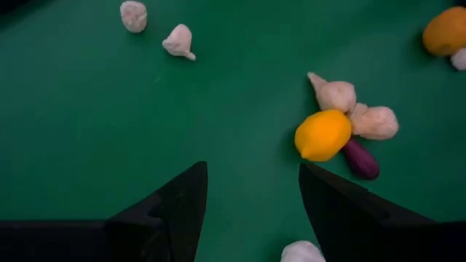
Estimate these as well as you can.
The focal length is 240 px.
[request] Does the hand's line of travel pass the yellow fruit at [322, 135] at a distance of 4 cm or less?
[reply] No
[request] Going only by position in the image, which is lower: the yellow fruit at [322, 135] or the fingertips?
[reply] The fingertips
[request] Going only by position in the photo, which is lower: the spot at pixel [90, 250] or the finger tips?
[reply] The spot at pixel [90, 250]
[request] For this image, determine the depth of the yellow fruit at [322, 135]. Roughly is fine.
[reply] 24 cm
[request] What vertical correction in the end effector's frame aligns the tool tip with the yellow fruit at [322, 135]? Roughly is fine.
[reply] Down 3 cm
